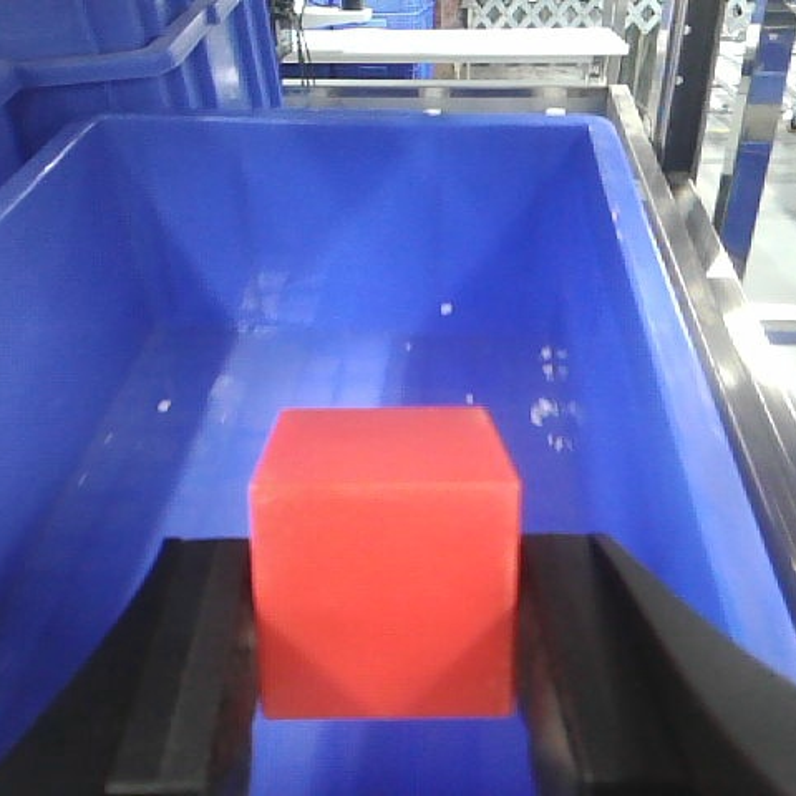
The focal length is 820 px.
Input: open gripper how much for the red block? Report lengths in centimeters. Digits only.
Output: 3.4
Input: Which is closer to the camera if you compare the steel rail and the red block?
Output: red block
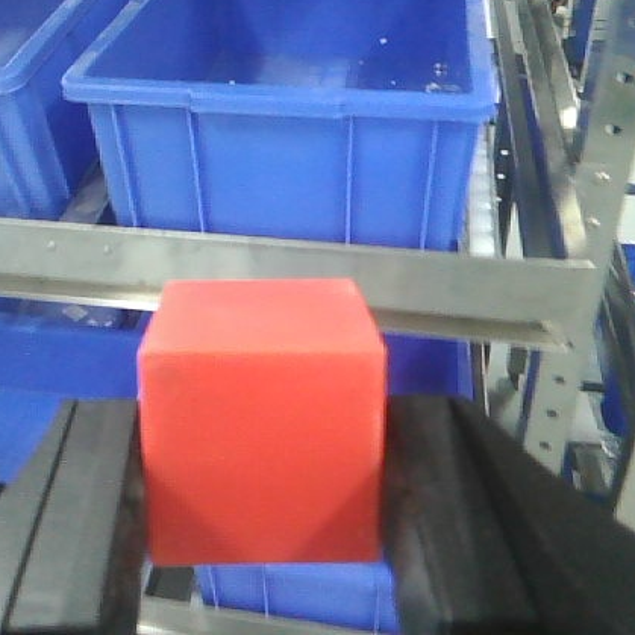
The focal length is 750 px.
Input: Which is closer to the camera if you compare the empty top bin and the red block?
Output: red block
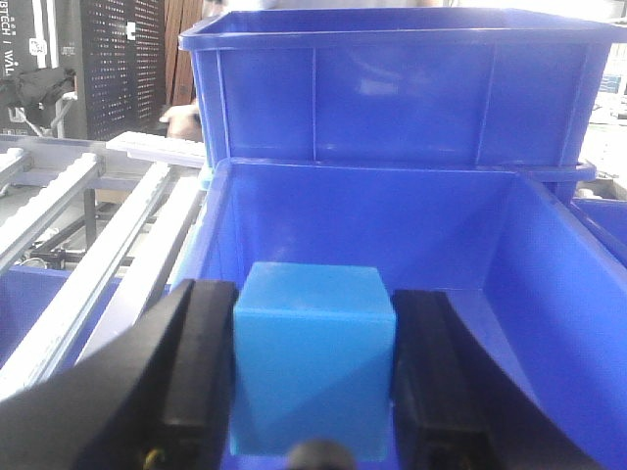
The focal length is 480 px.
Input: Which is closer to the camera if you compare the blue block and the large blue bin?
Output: blue block
